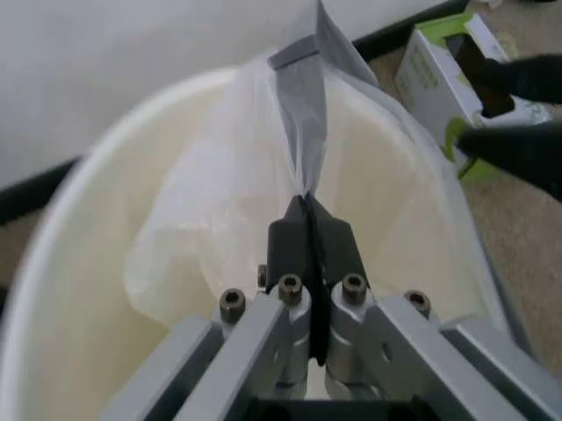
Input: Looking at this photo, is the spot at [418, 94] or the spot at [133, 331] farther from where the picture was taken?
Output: the spot at [418, 94]
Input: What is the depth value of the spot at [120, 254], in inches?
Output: approx. 8.2 inches
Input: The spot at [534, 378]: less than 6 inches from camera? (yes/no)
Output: yes
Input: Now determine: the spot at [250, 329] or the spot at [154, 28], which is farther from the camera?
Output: the spot at [154, 28]
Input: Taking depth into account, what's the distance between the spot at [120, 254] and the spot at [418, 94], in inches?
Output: approx. 21.0 inches
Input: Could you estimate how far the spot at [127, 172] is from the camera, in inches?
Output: approx. 7.9 inches
